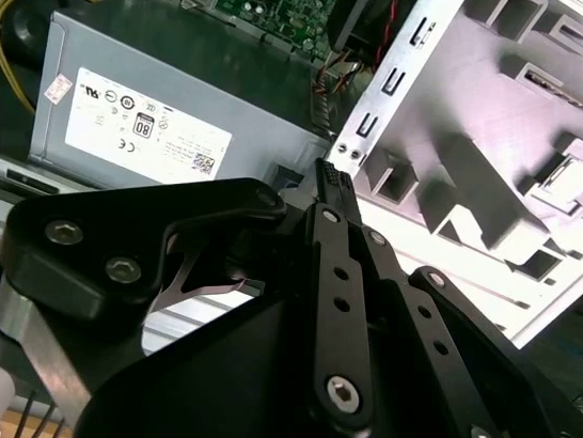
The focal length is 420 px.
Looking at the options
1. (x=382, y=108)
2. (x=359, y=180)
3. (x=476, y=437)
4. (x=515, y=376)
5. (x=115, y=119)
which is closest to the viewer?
(x=476, y=437)

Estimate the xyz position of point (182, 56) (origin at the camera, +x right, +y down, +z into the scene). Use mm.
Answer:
(-56, -83, 213)

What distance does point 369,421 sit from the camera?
6.2cm

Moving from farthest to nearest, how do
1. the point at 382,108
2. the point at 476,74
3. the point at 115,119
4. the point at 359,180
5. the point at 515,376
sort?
the point at 359,180 > the point at 476,74 > the point at 115,119 > the point at 382,108 > the point at 515,376

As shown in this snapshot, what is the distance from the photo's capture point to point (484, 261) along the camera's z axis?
447 millimetres

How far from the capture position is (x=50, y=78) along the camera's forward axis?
0.200 meters

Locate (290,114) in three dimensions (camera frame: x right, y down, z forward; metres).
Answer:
(0.000, -0.054, 0.217)

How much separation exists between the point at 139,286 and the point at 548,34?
1.130 ft

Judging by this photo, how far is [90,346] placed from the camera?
7.0 centimetres

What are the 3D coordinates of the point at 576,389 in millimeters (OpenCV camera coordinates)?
(1274, 762, 1869)

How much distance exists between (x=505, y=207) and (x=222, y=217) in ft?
0.725

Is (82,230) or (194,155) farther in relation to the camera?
(194,155)

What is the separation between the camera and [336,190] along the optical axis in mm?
160

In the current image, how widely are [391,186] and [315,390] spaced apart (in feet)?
1.077

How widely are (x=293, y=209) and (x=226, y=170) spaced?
100 mm

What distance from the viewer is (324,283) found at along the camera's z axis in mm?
88

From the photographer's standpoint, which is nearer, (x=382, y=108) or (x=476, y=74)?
(x=382, y=108)

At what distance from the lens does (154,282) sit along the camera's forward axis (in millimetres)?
75

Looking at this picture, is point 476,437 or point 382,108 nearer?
point 476,437

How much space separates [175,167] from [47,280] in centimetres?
15.8

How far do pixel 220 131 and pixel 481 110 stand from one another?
24.6cm

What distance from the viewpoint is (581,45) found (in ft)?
1.002

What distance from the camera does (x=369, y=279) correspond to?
110 millimetres
